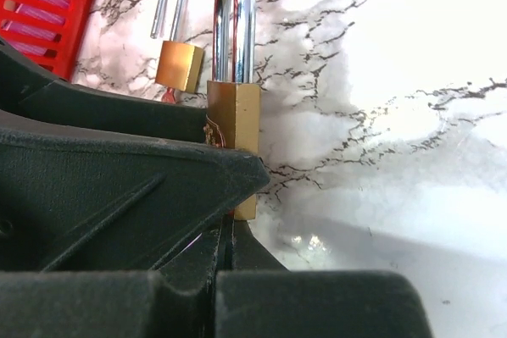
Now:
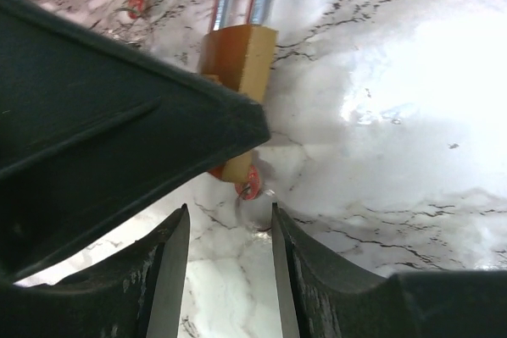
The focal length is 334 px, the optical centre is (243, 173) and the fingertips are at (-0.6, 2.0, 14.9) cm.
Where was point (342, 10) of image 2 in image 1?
[351, 150]
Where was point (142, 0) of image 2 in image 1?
[174, 98]
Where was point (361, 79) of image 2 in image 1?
[364, 217]
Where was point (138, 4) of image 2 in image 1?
[170, 102]
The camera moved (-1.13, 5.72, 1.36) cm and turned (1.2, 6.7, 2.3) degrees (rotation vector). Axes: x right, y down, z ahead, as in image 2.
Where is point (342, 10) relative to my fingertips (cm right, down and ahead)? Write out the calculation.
In image 1: (351, 150)
Lens distortion: small
Corrected for the turn = (351, 150) rotated by (-1.2, -6.7, -2.3) degrees = (308, 154)
Disparity in y = 154 − 10 = 144 px
Pixels from centre = 154 − 173 = -19 px
Depth = (focal length × move down − pixels from centre × move ahead) ÷ disparity = (334 × 5.72 − (-19) × 1.36) ÷ 144 = (1910.48 − (-25.84)) ÷ 144 = 1936.32 ÷ 144 = 13.4 cm
Right of the camera = (x − centre x) × depth ÷ focal length = (342 − 243) × 13.4 ÷ 334 = 4.0 cm
Down from the camera = (y − centre y) × depth ÷ focal length = (10 − 173) × 13.4 ÷ 334 = -6.5 cm
Offset = (right, down, depth) − fingertips = (4.0, -6.5, 13.4) − (-0.6, 2.0, 14.9) = (4.6, -8.5, -1.5) cm
Between the fingers? no
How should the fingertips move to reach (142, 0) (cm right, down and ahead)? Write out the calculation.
In image 1: (174, 98)
Lens distortion: small
Corrected for the turn = (174, 98) rotated by (-1.2, -6.7, -2.3) degrees = (130, 107)
Disparity in y = 107 − 0 = 107 px
Pixels from centre = 107 − 173 = -66 px
Depth = (focal length × move down − pixels from centre × move ahead) ÷ disparity = (334 × 5.72 − (-66) × 1.36) ÷ 107 = (1910.48 − (-89.76)) ÷ 107 = 2000.24 ÷ 107 = 18.7 cm
Right of the camera = (x − centre x) × depth ÷ focal length = (142 − 243) × 18.7 ÷ 334 = -5.7 cm
Down from the camera = (y − centre y) × depth ÷ focal length = (0 − 173) × 18.7 ÷ 334 = -9.7 cm
Offset = (right, down, depth) − fingertips = (-5.7, -9.7, 18.7) − (-0.6, 2.0, 14.9) = (-5.1, -11.7, 3.8) cm
Between the fingers? no
